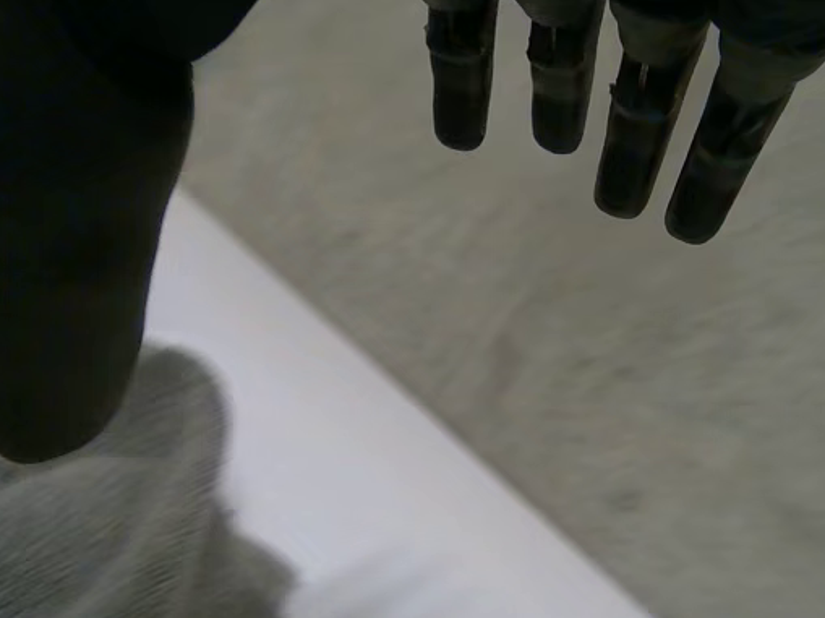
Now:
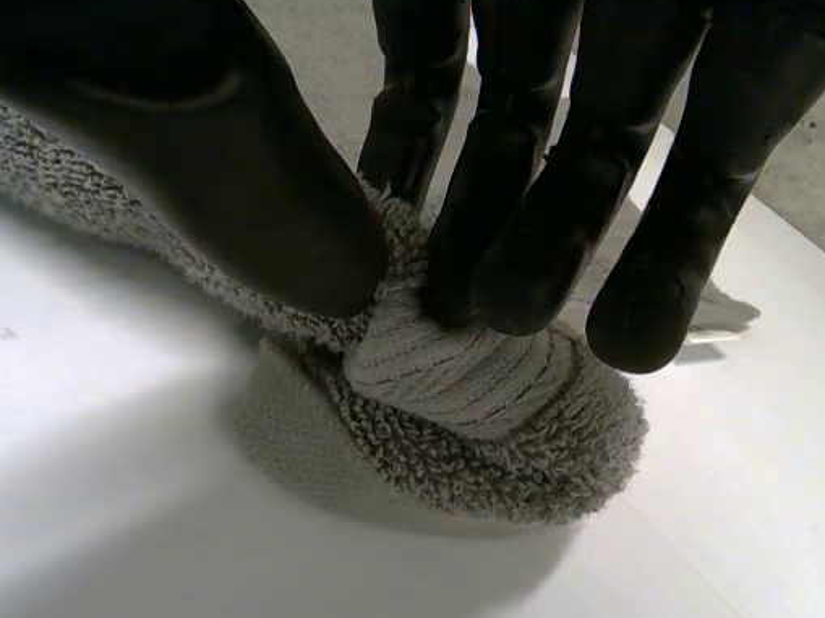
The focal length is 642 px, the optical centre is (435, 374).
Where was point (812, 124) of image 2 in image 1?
[630, 494]
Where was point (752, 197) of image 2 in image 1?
[582, 557]
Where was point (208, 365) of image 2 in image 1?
out of view
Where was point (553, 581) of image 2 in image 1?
out of view
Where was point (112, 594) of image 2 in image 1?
out of view
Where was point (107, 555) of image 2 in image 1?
out of view
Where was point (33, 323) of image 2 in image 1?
out of view
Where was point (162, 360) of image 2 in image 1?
out of view
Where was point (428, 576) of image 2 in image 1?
out of view
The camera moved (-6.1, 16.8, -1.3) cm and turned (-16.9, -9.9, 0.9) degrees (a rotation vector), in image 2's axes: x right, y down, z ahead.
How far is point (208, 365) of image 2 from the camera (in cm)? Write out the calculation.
Same point in image 1: out of view, so can't triangulate
Depth by eye ≈ 15.4 cm
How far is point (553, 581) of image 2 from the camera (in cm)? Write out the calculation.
Same point in image 1: out of view, so can't triangulate
Depth by eye ≈ 16.0 cm
